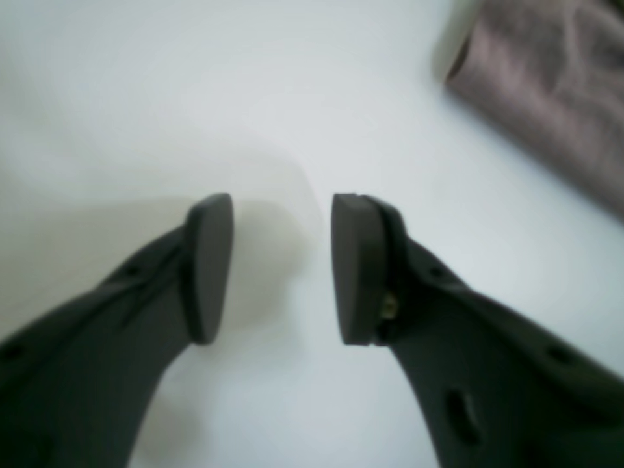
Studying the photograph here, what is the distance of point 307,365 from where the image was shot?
0.129 m

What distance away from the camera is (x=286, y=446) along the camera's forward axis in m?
0.125

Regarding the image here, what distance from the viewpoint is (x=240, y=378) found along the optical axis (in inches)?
4.81

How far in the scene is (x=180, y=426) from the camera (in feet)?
0.381

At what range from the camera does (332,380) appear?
0.131 metres

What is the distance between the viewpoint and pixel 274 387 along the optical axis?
125mm

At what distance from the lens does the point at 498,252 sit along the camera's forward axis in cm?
15.5

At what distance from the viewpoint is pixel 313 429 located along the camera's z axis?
128mm

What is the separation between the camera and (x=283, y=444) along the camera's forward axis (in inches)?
4.91
